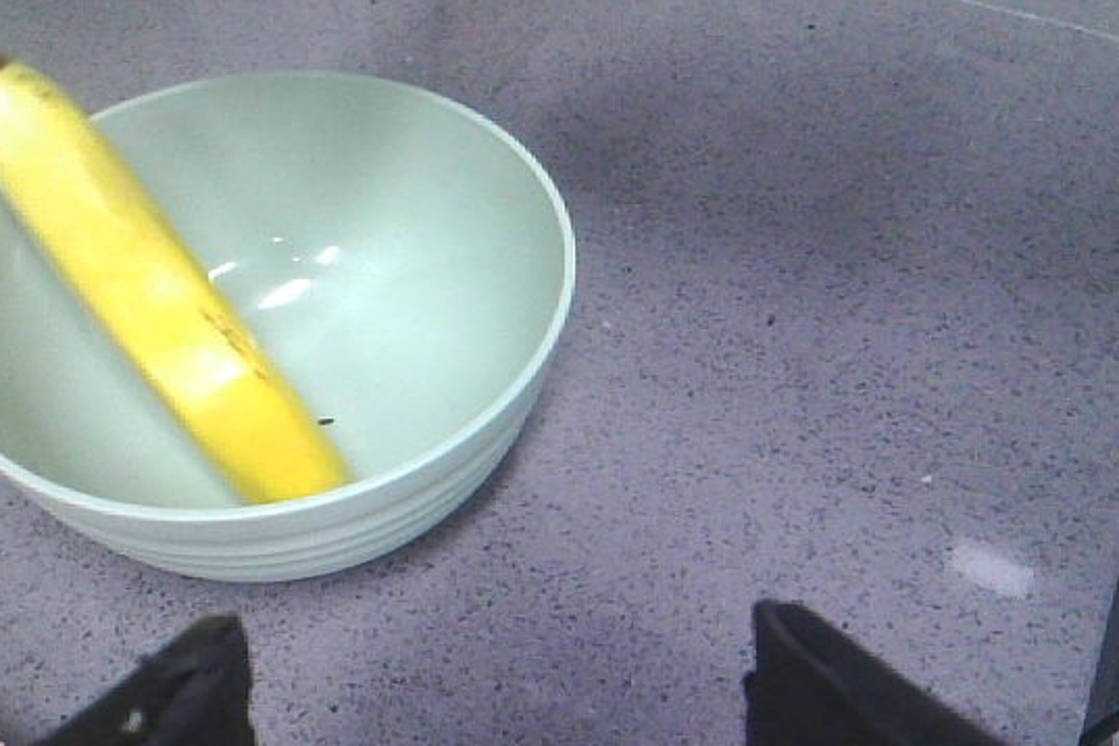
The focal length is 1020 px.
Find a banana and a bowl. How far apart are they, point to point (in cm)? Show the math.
Banana: pixel (140, 274), depth ≈ 30.4 cm
Bowl: pixel (388, 251), depth ≈ 40.8 cm
Difference in the image plane ≈ 6.8 cm
Depth difference = 40.8 − 30.4 = 10.4 cm
Total distance = √(difference in the image plane² + depth difference²) = √(6.8² + 10.4²) = 12.4 cm
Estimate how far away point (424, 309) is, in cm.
39.8
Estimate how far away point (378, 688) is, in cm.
32.9
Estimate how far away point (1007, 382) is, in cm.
41.2
